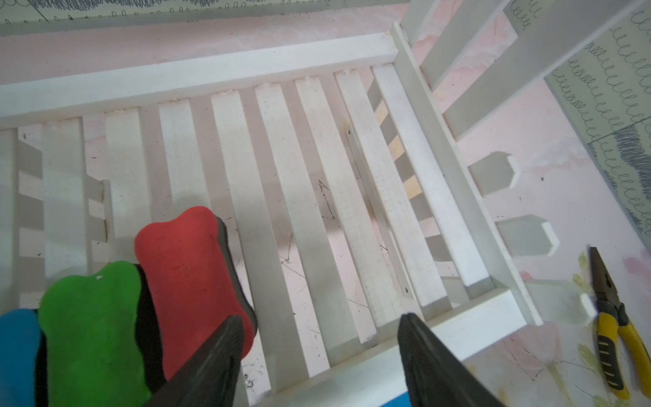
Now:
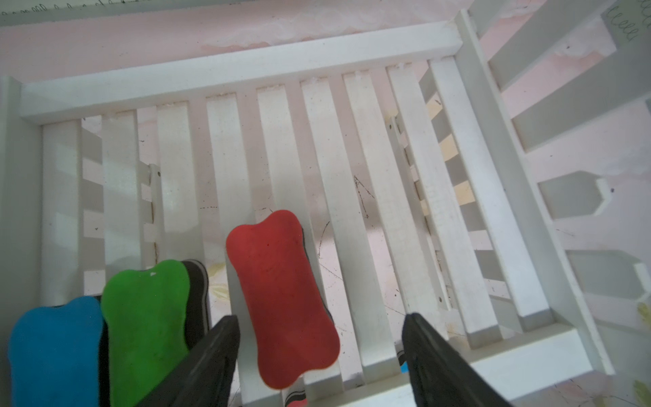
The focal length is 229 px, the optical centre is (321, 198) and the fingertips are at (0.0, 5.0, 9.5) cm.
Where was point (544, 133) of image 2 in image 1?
[467, 122]
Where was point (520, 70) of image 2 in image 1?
[444, 70]
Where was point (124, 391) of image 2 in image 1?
[66, 404]
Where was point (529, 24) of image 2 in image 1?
[446, 29]
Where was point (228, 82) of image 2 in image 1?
[179, 88]
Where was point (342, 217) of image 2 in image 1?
[299, 209]
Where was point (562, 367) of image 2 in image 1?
[502, 324]
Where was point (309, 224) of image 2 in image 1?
[267, 226]
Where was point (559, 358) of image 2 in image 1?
[499, 316]
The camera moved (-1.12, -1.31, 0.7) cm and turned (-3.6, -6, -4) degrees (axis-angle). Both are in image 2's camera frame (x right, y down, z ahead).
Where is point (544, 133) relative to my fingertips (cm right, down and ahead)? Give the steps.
Same point in image 1: (467, 122)
Lens distortion: small
With the camera's turn undone = (467, 122) rotated by (3.6, 6, 4) degrees = (513, 111)
Disparity in x = 513 - 544 = -31 px
Pixels from centre = 513 - 321 = 192 px
Depth = (focal length * move right - pixels from centre * move ahead) / disparity = (229 * (-1.12) - 192 * 0.7) / (-31) = (-256.48 - 134.4) / (-31) = -390.88 / (-31) = 12.6 cm
Right of the camera ≈ 12.4 cm
Down from the camera ≈ -3.4 cm
From the fingertips = (right, down, depth) - fingertips = (12.4, -3.4, 12.6) - (0.0, 5.0, 9.5) = (12.4, -8.4, 3.1) cm
Would closing now pinch that exact spot? no
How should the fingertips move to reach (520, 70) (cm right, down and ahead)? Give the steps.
Same point in image 1: (444, 70)
Lens distortion: small
With the camera's turn undone = (444, 70) rotated by (3.6, 6, 4) degrees = (493, 51)
Disparity in x = 493 - 520 = -27 px
Pixels from centre = 493 - 321 = 172 px
Depth = (focal length * move right - pixels from centre * move ahead) / disparity = (229 * (-1.12) - 172 * 0.7) / (-27) = (-256.48 - 120.4) / (-27) = -376.88 / (-27) = 14.0 cm
Right of the camera ≈ 12.3 cm
Down from the camera ≈ -7.4 cm
From the fingertips = (right, down, depth) - fingertips = (12.3, -7.4, 14.0) - (0.0, 5.0, 9.5) = (12.3, -12.4, 4.5) cm
Would closing now pinch that exact spot? no
